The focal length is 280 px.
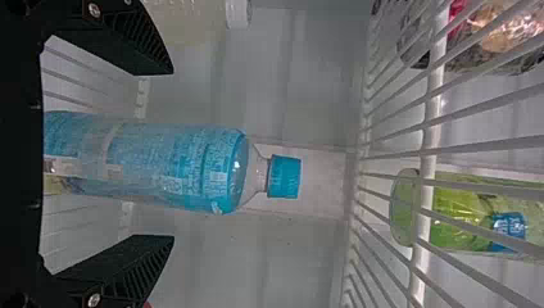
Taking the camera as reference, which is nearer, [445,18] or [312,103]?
[445,18]

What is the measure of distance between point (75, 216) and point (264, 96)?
24.9 centimetres

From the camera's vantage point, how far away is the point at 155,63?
0.562 feet

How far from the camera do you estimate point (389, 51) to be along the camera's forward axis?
0.885 feet

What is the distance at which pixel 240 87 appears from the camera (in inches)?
14.43

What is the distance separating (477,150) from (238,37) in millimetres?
321

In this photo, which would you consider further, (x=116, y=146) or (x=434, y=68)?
(x=116, y=146)

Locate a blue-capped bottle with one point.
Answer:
[173,167]

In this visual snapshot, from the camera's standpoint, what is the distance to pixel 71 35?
0.126m

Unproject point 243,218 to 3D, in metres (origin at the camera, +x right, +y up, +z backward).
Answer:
(-0.043, -0.086, -0.362)

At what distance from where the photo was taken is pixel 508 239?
92mm

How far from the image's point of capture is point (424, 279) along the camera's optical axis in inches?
5.82

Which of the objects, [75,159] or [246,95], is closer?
[75,159]

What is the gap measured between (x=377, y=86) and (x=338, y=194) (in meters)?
0.139

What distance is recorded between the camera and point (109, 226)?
1.087 ft

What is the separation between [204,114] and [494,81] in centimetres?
37.7

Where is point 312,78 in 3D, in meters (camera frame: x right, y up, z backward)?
(0.047, 0.096, -0.362)

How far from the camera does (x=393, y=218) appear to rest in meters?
0.210
